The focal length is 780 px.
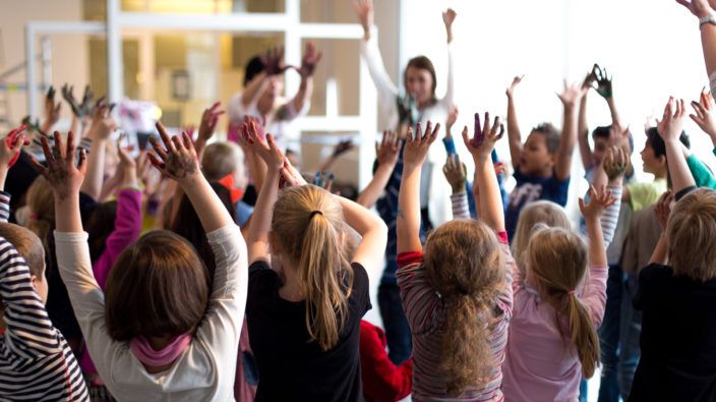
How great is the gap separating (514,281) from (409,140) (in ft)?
1.53

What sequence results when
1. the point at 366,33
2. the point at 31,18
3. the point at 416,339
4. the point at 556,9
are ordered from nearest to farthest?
the point at 416,339 → the point at 366,33 → the point at 556,9 → the point at 31,18

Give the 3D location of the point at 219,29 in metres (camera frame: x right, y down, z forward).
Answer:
(-0.95, -1.18, 5.30)

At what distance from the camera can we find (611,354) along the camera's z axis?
298 centimetres

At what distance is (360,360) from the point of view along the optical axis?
5.99 feet

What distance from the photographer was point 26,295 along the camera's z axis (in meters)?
1.34

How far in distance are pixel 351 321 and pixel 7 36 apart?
7.94 metres

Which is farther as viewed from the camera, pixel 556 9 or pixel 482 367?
pixel 556 9

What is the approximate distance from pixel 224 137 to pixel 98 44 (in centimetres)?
293

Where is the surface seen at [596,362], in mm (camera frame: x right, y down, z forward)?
(581, 394, 1891)

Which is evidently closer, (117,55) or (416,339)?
(416,339)

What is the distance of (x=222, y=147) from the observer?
267 cm

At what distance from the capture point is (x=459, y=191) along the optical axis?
2.29 metres

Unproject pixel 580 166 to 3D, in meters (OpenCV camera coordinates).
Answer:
(1.50, -0.23, 5.25)

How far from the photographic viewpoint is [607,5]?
4918 millimetres

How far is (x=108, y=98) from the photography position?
540 cm

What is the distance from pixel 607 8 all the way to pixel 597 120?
0.72m

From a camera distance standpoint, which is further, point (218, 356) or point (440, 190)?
point (440, 190)

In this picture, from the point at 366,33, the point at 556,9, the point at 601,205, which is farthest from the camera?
the point at 556,9

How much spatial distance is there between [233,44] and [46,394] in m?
8.56

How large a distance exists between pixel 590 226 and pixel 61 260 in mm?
1327

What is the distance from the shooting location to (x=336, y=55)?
7070 mm

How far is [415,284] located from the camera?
5.59 ft
